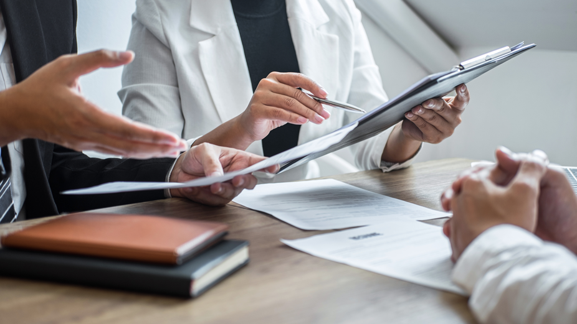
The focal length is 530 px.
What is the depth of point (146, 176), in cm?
61.3
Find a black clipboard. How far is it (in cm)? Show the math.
Location: (417, 98)
Edges: (280, 171), (534, 44)
Size in the image = √((534 − 280)² + (171 − 44)²) = 284 px
Actual size ≈ 30.1 cm
Depth = focal length × actual size / size in the image = 530 × 30.1 / 284 = 56.2 cm
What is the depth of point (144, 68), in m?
0.835
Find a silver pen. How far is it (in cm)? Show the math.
Location: (335, 103)
Edges: (297, 88), (365, 112)
Size in the image = √((365 − 297)² + (112 − 88)²) = 72 px
Actual size ≈ 8.4 cm
Depth = focal length × actual size / size in the image = 530 × 8.4 / 72 = 61.8 cm
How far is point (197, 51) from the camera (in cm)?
86.8
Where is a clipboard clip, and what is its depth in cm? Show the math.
Location: (486, 57)
Edges: (451, 70), (524, 43)
Size in the image = √((524 − 451)² + (70 − 43)²) = 78 px
Actual size ≈ 8.3 cm
Depth = focal length × actual size / size in the image = 530 × 8.3 / 78 = 56.4 cm
